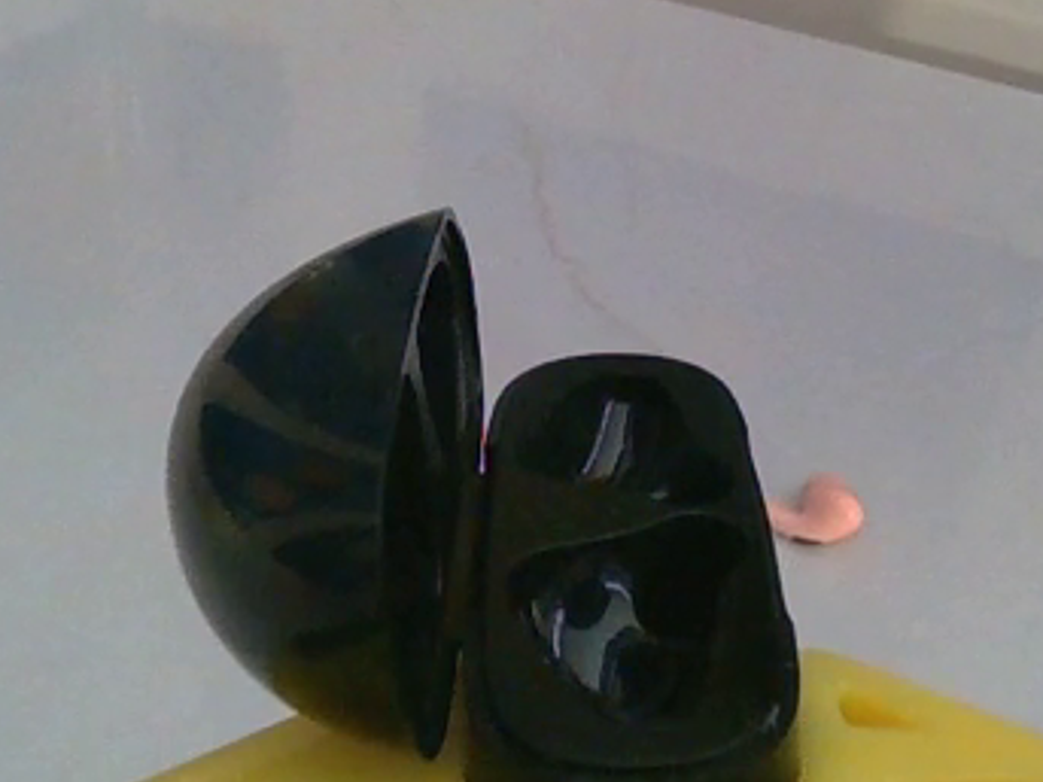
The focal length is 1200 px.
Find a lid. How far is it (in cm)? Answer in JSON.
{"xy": [326, 421], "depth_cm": 6.7}
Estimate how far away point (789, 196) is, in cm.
47.7
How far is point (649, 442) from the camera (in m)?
0.10
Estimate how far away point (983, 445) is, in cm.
36.0
